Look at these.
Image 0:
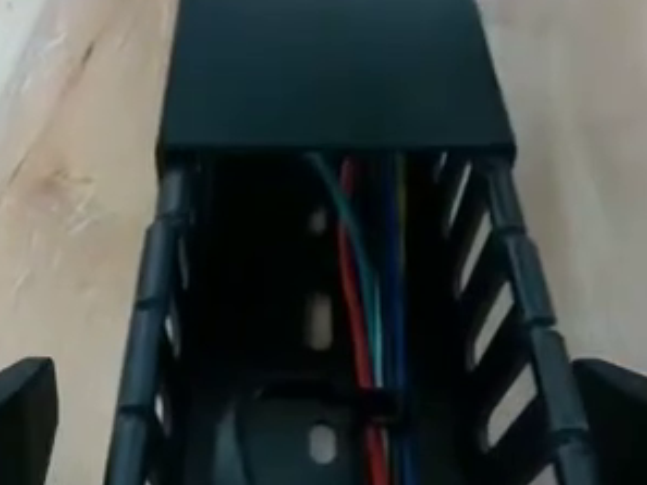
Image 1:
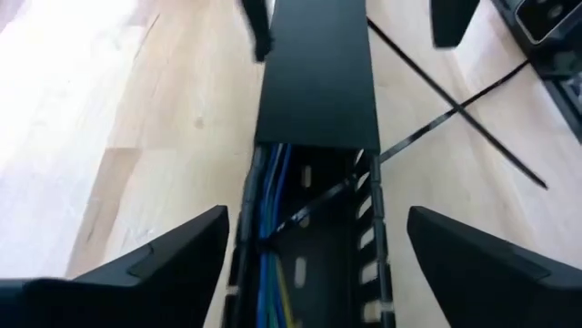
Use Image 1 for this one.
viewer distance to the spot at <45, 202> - 14.2 centimetres
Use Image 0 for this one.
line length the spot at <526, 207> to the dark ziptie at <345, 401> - 6.8 centimetres
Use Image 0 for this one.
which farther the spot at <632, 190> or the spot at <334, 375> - the spot at <632, 190>
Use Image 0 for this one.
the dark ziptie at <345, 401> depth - 12.4 centimetres
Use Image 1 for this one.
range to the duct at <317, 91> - 12.2 centimetres
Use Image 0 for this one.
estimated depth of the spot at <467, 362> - 11.9 centimetres
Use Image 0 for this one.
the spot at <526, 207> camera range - 16.5 centimetres
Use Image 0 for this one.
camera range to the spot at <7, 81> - 18.1 centimetres
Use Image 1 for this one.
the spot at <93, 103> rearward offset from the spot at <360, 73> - 4.3 centimetres
